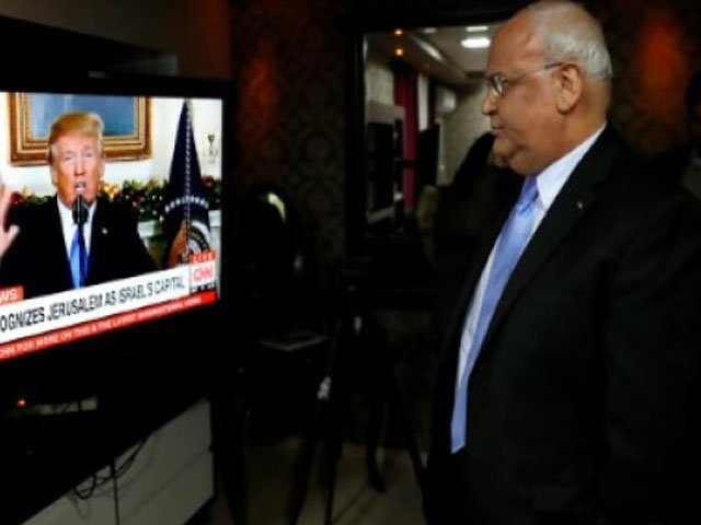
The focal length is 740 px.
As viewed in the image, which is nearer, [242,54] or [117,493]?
[117,493]

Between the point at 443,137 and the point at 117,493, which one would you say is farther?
the point at 443,137

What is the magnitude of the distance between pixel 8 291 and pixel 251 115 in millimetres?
2022

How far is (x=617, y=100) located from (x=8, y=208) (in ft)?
7.77

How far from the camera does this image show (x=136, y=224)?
81.6 inches

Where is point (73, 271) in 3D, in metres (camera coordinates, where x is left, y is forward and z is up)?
(0.70, 1.87, -0.02)

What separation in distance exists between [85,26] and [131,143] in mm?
714

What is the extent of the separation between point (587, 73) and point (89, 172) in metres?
1.25

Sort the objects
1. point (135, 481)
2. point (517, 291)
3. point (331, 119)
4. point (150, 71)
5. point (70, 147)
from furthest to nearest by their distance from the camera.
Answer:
1. point (331, 119)
2. point (150, 71)
3. point (135, 481)
4. point (70, 147)
5. point (517, 291)

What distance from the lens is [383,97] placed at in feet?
10.7

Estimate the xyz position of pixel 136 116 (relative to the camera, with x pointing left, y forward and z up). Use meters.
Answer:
(0.59, 2.03, 0.40)

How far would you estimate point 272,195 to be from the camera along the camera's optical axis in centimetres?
336

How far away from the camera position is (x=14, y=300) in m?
1.69

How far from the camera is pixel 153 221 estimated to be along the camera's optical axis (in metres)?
2.13

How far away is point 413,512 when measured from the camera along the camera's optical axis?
111 inches

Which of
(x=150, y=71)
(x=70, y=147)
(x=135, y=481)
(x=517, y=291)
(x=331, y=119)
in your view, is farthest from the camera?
(x=331, y=119)

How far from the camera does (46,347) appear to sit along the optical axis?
179 cm

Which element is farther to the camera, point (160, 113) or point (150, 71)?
point (150, 71)

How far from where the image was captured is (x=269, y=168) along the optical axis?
3545 mm

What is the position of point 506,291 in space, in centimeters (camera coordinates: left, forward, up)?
(-26, 123, -5)

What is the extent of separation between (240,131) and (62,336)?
1.90m

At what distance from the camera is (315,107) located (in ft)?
11.2

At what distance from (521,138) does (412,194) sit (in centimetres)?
202
